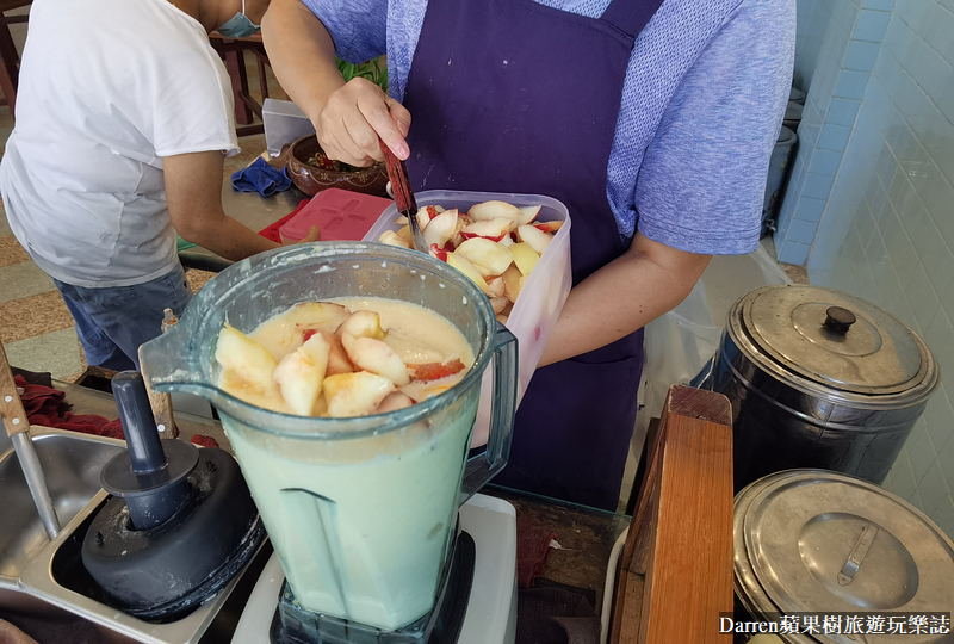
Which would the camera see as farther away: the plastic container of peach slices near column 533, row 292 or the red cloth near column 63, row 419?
red cloth
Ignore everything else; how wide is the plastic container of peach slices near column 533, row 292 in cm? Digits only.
18.6
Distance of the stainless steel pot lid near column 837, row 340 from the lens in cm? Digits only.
89.1
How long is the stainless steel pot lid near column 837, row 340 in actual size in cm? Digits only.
23.0
